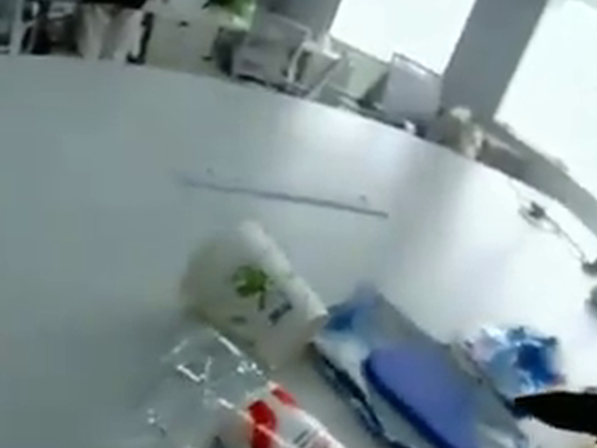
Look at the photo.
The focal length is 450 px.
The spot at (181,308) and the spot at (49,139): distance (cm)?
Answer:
About 31.2 cm, straight-line.
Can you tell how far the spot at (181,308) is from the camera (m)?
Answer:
0.303 m from the camera.
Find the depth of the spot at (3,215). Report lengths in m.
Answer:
Approximately 0.316 m.
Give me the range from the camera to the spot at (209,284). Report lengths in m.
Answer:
About 0.273 m from the camera.
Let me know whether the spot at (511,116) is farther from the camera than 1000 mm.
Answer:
yes
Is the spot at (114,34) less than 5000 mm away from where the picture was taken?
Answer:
yes
